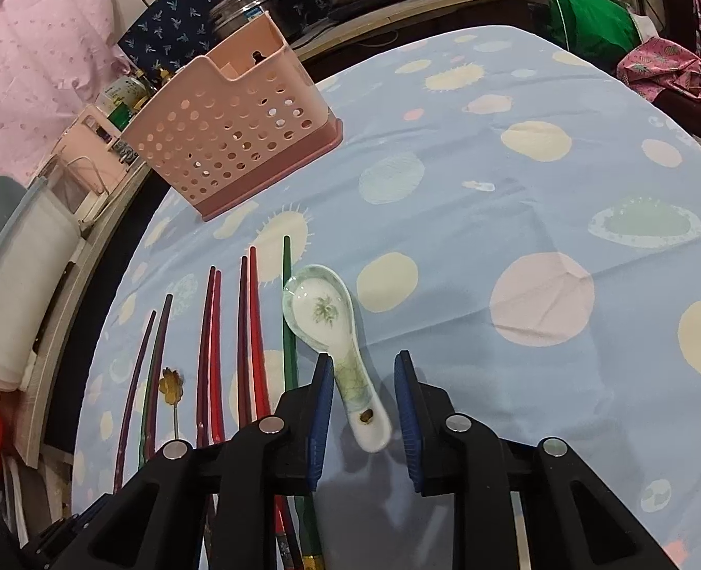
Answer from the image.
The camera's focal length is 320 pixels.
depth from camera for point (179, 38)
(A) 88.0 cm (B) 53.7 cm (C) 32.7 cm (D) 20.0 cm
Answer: A
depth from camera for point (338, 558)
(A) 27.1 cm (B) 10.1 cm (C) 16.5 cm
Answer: B
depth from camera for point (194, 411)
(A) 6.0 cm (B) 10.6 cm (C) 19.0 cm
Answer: C
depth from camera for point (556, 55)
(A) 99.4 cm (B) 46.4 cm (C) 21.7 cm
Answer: C
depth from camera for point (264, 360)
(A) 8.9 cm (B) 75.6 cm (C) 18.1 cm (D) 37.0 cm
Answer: C
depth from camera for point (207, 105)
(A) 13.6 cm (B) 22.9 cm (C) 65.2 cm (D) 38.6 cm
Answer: B
